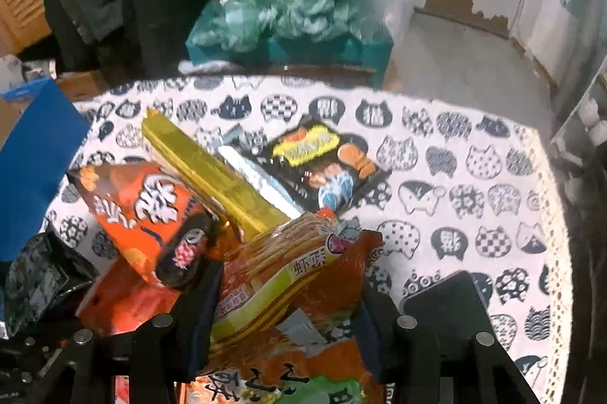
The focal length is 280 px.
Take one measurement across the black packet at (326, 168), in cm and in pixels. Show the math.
Actual size: about 8.7 cm
Edges: (287, 131), (359, 199)
Size in pixels = sqrt((359 - 287)^2 + (199 - 131)^2) = 99 px
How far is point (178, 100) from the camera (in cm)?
31.5
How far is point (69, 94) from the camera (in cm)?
78.1
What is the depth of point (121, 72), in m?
0.726
